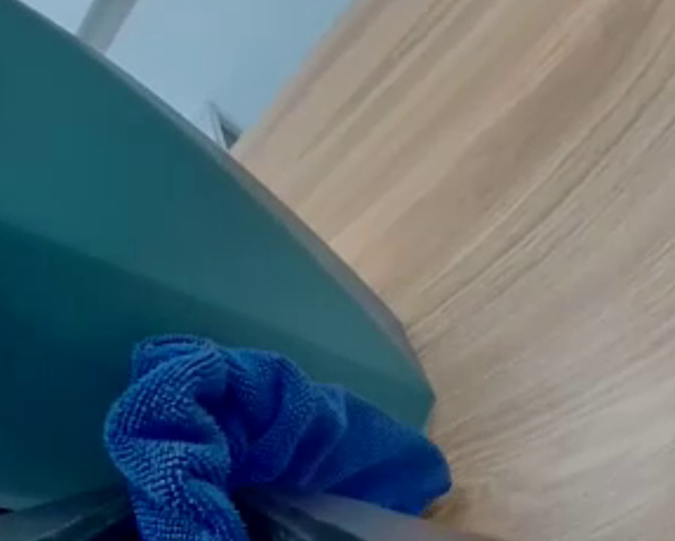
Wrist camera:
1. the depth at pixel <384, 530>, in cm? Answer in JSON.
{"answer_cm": 7.3}
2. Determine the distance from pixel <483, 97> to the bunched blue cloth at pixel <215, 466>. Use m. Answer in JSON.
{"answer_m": 0.360}
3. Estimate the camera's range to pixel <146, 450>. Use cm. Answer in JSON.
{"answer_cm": 6.4}
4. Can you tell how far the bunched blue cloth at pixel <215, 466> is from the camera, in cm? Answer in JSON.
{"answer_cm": 7.1}
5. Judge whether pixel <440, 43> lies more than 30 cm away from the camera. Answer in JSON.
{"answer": true}
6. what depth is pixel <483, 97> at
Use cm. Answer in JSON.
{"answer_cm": 32.4}
